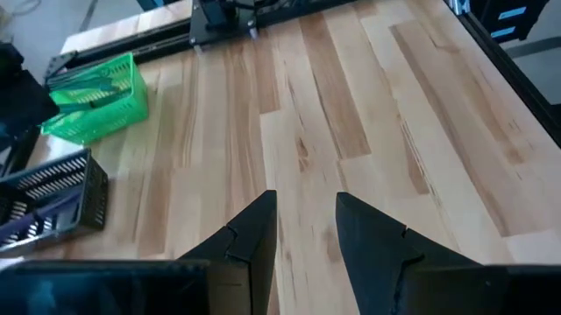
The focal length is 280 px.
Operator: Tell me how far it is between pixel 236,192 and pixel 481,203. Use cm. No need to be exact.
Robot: About 27 centimeters, straight-line.
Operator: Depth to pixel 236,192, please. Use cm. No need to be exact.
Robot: 36 centimeters from the camera.
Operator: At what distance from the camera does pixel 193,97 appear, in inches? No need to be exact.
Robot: It's roughly 18 inches from the lens.
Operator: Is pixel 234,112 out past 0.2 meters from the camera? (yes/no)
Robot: yes
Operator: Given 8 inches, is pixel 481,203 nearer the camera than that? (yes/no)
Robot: no
